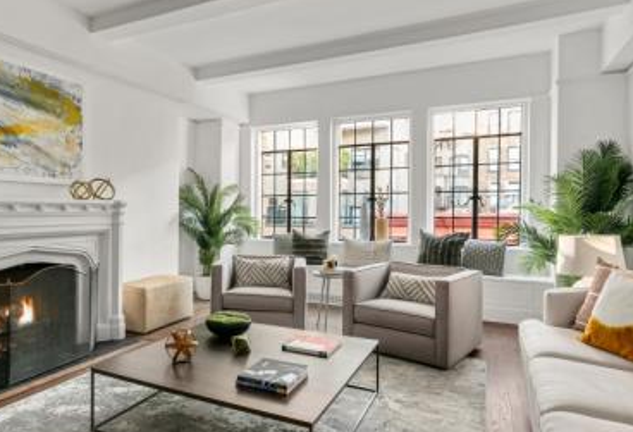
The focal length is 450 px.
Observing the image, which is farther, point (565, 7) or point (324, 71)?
point (324, 71)

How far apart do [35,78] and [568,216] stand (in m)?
4.49

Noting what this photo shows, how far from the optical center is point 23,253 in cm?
307

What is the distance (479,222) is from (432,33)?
233 centimetres

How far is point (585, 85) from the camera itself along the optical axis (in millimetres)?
4521

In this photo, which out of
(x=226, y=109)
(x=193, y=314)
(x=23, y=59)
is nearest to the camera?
(x=23, y=59)

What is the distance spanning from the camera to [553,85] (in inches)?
194

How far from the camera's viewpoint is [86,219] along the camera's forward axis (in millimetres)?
3559

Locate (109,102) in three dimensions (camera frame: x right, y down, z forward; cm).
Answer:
(-200, -109, 417)

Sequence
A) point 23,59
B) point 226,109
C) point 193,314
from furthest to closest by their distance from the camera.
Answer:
point 226,109 > point 193,314 > point 23,59

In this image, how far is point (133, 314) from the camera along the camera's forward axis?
4031 millimetres

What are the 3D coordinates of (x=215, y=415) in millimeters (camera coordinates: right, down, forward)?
(-572, 1115, 2466)

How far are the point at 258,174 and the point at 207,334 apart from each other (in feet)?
13.3

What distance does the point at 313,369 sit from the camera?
7.35 feet

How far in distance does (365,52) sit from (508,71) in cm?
178

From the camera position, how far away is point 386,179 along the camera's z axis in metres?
5.97

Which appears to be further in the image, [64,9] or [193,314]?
[193,314]

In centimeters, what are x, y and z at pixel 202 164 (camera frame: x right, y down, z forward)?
(-157, -69, 598)

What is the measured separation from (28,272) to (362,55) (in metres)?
3.53

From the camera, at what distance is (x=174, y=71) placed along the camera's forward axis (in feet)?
16.1

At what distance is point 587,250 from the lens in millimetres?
3286

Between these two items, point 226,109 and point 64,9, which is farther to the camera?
point 226,109

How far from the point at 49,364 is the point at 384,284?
2.74m
